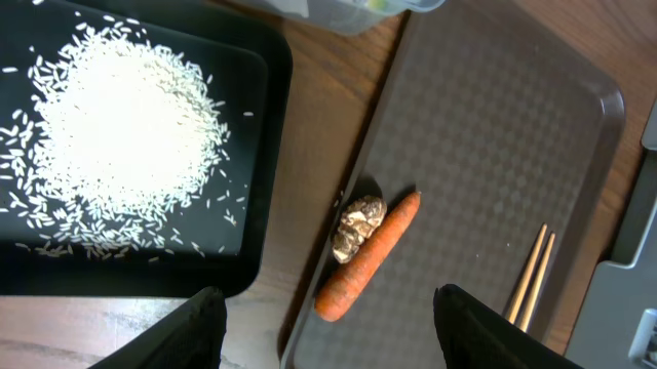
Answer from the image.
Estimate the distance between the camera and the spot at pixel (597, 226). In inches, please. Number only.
16
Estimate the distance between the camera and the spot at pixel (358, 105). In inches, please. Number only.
11
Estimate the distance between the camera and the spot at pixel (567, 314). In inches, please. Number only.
16
